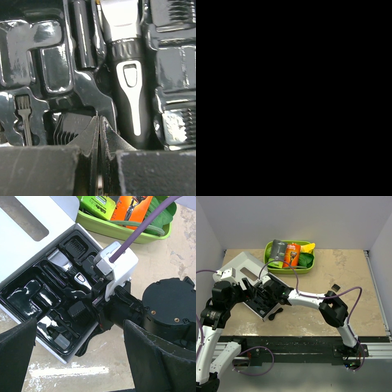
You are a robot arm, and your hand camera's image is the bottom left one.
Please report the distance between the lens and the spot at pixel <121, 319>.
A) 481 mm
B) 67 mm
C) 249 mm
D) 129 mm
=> C
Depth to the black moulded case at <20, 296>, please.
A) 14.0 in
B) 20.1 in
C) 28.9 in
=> A
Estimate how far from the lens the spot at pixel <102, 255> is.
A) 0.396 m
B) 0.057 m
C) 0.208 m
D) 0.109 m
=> C
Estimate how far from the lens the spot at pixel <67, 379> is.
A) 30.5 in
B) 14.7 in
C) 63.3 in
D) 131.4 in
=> B
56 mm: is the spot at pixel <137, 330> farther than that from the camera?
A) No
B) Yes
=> B
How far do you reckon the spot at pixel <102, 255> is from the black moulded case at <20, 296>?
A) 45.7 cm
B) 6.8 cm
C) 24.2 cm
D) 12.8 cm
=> C
